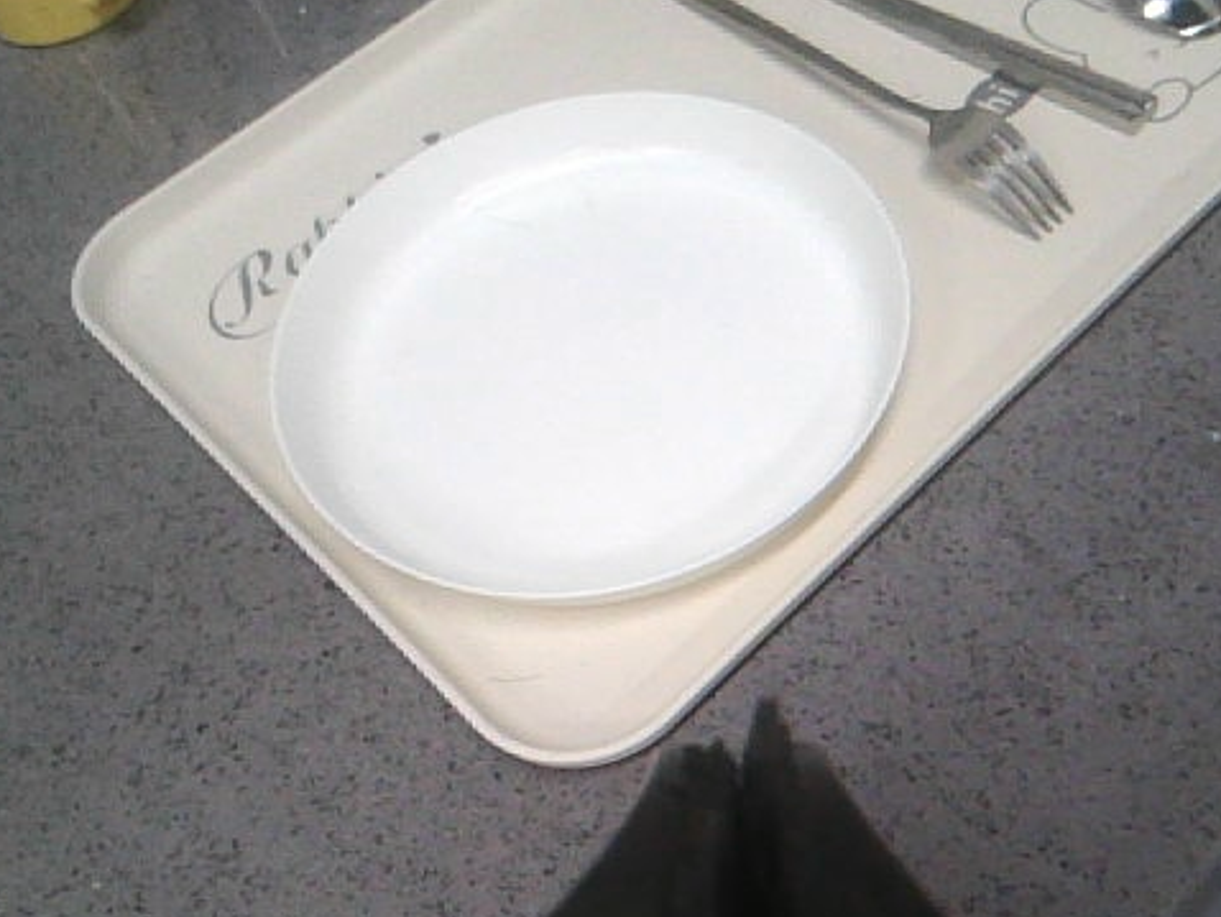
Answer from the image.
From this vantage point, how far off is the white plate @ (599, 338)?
38 cm.
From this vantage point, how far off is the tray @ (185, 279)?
41 cm.
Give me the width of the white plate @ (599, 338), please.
About 18 cm.
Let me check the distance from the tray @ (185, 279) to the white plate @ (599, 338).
About 15 cm.
